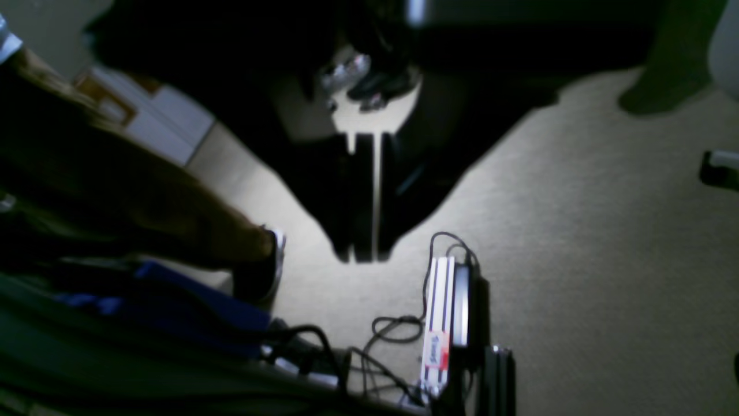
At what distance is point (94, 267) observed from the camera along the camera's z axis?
18.5 centimetres

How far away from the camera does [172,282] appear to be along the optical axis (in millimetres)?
221
